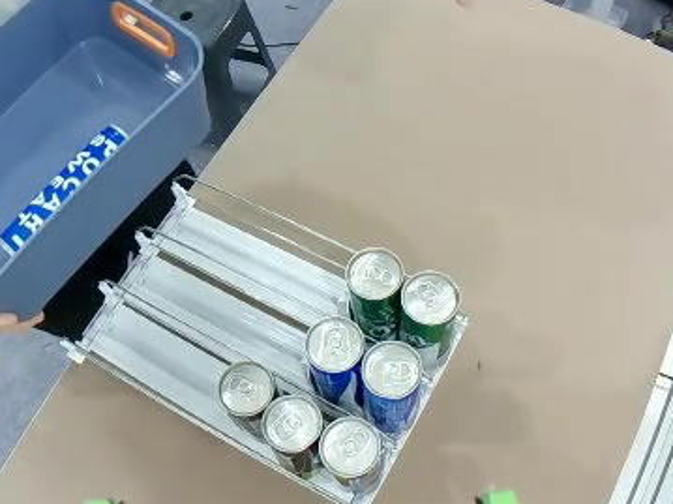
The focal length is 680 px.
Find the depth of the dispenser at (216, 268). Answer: The estimated depth of the dispenser at (216, 268) from the camera is 30.2 in.
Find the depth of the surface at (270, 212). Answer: The estimated depth of the surface at (270, 212) from the camera is 31.5 in.
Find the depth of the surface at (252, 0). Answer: The estimated depth of the surface at (252, 0) from the camera is 90.7 in.
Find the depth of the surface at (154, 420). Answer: The estimated depth of the surface at (154, 420) from the camera is 27.3 in.
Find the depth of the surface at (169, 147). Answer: The estimated depth of the surface at (169, 147) from the camera is 23.2 in.
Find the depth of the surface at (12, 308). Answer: The estimated depth of the surface at (12, 308) from the camera is 21.1 in.
